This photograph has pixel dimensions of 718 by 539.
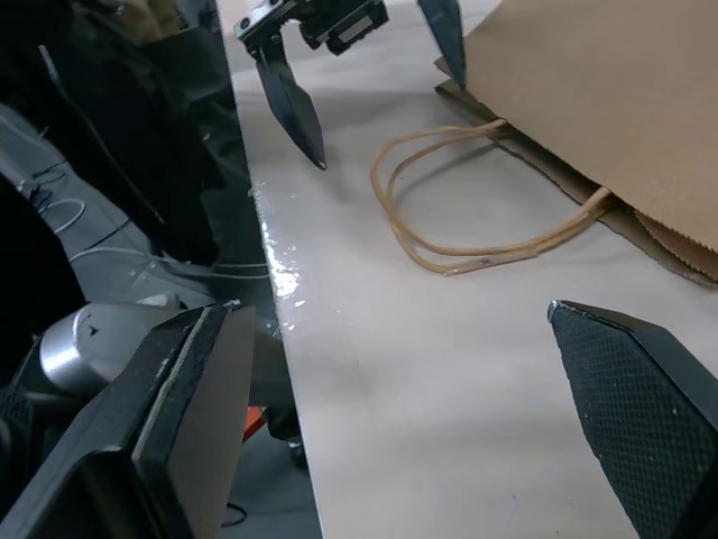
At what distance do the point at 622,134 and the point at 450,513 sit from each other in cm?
17.9

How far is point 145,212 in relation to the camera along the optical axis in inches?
38.41

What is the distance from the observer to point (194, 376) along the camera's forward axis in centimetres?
6.5

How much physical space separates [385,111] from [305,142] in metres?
0.09

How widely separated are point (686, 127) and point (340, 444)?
0.649 ft

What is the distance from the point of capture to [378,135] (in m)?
0.27

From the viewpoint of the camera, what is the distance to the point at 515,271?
200 mm

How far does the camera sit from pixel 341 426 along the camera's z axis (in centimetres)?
17.3

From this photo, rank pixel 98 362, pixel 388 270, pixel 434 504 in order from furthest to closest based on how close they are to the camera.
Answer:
pixel 98 362 → pixel 388 270 → pixel 434 504

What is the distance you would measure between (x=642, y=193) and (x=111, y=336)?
0.36 meters

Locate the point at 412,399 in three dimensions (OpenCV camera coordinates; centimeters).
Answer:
(2.3, 5.1, 17.3)

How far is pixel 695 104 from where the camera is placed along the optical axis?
0.19 meters

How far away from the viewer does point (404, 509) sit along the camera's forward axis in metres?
0.15

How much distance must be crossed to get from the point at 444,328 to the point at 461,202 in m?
0.07

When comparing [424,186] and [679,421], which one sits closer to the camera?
[679,421]

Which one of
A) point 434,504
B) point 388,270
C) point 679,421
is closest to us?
point 679,421

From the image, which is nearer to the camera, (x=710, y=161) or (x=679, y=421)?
(x=679, y=421)

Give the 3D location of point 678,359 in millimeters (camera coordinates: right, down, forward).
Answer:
(51, 14, 69)

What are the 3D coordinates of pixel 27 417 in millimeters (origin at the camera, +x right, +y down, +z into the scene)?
(-224, 101, 301)

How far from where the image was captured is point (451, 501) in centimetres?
14.6

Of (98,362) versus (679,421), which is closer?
(679,421)

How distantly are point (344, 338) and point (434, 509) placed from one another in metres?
0.08

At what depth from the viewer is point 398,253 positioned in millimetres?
219
